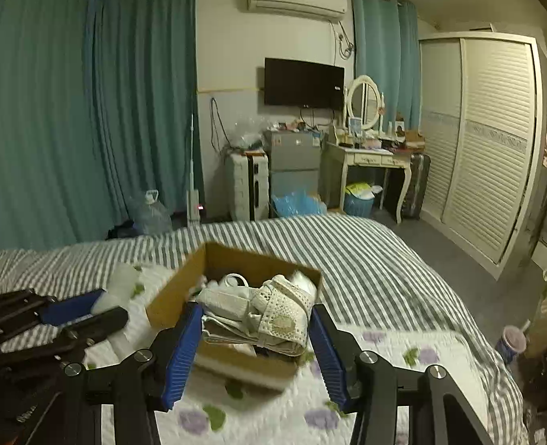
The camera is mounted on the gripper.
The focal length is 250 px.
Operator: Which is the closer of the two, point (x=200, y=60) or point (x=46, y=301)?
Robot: Point (x=46, y=301).
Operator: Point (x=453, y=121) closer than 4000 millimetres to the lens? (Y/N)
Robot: Y.
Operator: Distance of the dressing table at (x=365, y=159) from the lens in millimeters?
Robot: 1926 millimetres.
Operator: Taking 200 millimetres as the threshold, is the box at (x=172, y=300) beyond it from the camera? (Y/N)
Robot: Y.
